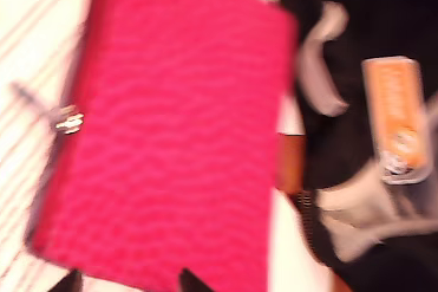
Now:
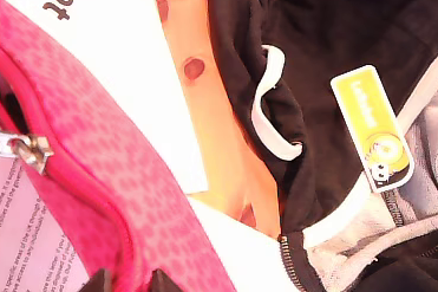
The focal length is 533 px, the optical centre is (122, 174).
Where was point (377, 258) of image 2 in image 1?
[382, 241]
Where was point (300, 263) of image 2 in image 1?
[316, 220]
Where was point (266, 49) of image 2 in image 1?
[326, 3]
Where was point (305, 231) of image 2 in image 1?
[323, 193]
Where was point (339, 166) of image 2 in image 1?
[359, 146]
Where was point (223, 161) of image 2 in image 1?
hidden
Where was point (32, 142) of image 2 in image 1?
moved
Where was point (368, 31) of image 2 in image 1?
[411, 29]
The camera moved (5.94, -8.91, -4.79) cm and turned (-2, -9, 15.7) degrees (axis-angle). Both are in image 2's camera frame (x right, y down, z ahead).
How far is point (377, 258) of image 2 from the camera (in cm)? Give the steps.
In image 1: (382, 241)
Lens distortion: small
With the camera's turn undone = (382, 241) rotated by (2, 9, -15.7) degrees = (501, 136)
Shift in x = 501 - 377 = 124 px
Pixels from centre = 501 - 122 = 379 px
Depth = (focal length × move right - pixels from centre × move ahead) / shift = (533 × 5.94 - 379 × (-4.79)) / 124 = (3166.02 - (-1815.41)) / 124 = 4981.43 / 124 = 40.2 cm
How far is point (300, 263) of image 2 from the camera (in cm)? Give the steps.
In image 1: (316, 220)
Lens distortion: small
With the camera's turn undone = (316, 220) rotated by (2, 9, -15.7) degrees = (419, 134)
Shift in y = 134 - 263 = -129 px
Pixels from centre = 134 - 174 = -40 px
Depth = (focal length × move down - pixels from centre × move ahead) / shift = (533 × (-8.91) - (-40) × (-4.79)) / (-129) = (-4749.03 - 191.6) / (-129) = -4940.63 / (-129) = 38.3 cm
